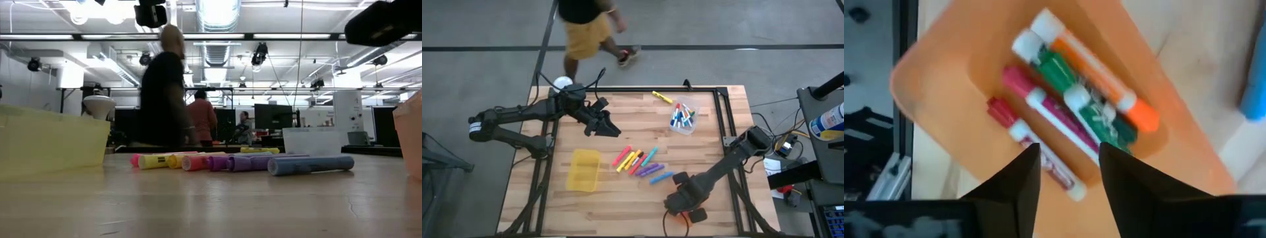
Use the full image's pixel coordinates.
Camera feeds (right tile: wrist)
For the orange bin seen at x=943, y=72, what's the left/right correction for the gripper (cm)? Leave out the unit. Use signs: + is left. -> 10.4
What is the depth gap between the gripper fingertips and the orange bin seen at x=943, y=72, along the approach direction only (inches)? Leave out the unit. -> 3.4
